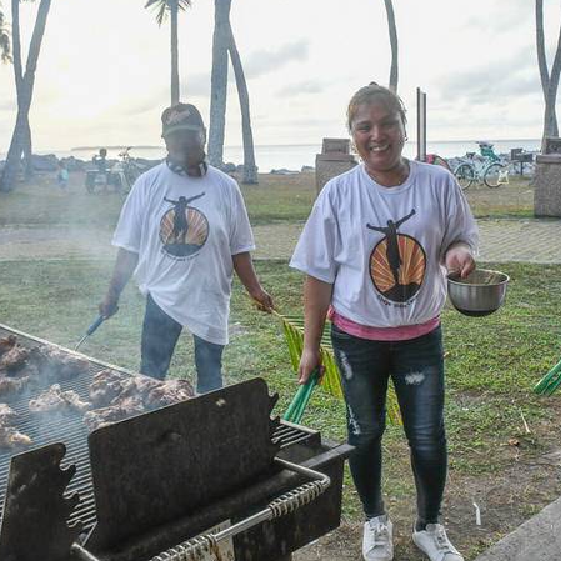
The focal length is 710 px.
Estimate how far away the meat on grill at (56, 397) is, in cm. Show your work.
Edges: (28, 402), (92, 403)
Actual size ~ 27.0 cm
Size in pixels = sqrt((92 - 28)**2 + (403 - 402)**2) = 64 px
Distance = focal length * actual size / size in pixels = 710 * 27.0 / 64 = 299.5 cm
